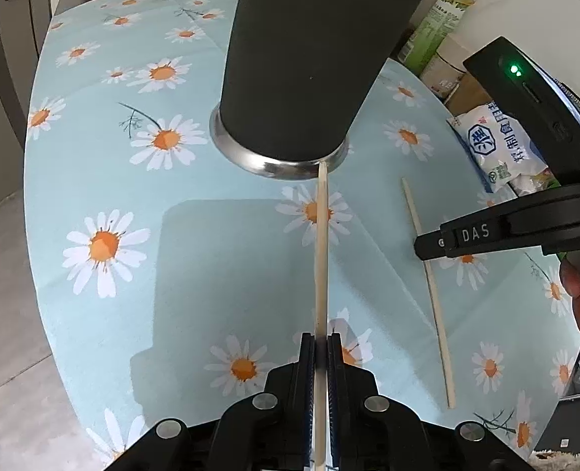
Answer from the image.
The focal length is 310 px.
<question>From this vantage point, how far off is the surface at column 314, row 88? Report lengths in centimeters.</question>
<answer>16.9 cm</answer>
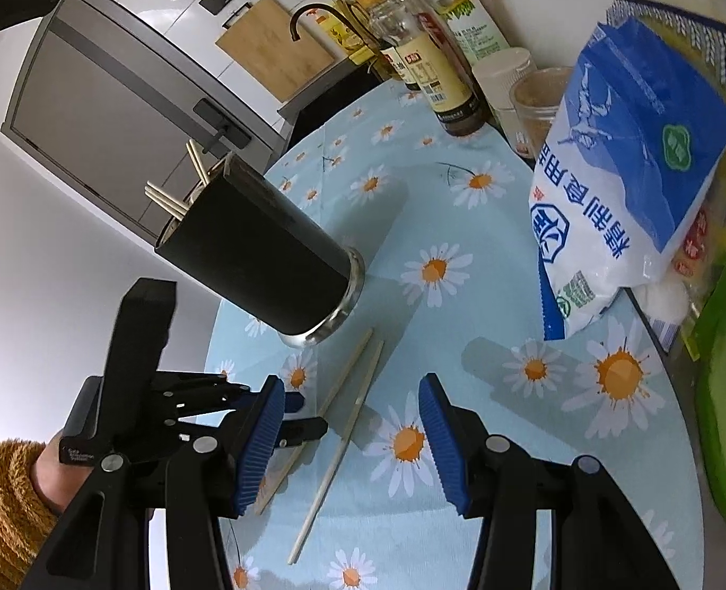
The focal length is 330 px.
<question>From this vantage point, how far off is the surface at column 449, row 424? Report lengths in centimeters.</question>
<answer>8.9 cm</answer>
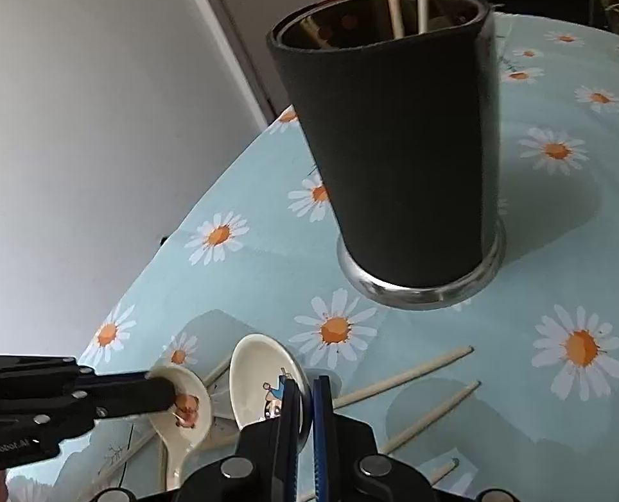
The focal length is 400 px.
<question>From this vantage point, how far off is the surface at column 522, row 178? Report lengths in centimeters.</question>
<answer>27.9 cm</answer>
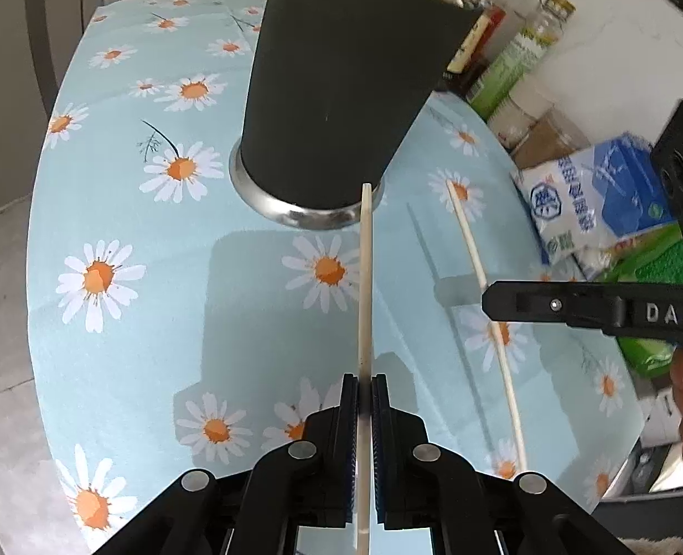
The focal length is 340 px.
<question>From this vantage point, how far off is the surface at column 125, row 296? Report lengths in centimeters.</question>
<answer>17.2 cm</answer>
